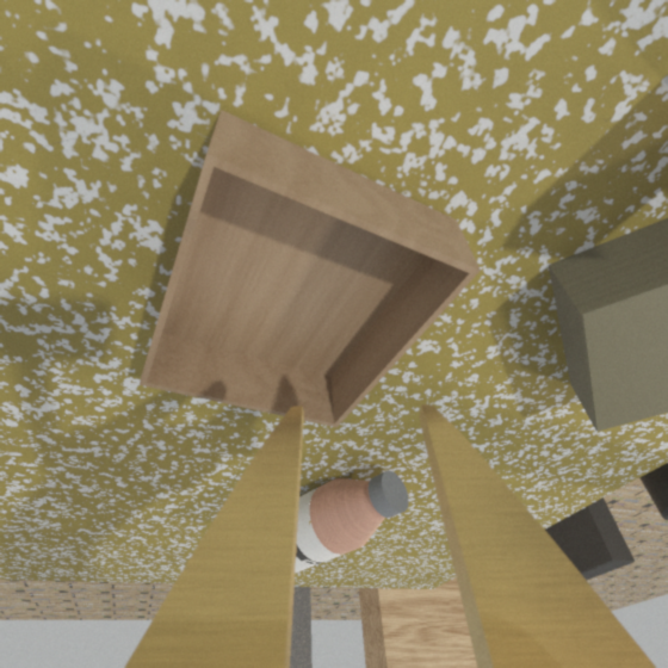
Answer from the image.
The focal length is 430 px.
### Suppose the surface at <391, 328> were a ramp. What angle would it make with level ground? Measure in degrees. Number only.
90

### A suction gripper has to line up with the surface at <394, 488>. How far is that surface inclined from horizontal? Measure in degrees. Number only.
90

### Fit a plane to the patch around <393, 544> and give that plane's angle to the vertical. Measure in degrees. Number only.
90

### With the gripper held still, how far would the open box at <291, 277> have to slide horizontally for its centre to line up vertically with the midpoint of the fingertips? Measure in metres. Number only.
0.027

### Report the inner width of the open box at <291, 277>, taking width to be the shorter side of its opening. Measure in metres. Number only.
0.095

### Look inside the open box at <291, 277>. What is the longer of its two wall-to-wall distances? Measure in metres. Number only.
0.110

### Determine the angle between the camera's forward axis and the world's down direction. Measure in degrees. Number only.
47

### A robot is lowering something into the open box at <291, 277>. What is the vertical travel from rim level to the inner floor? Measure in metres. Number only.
0.031

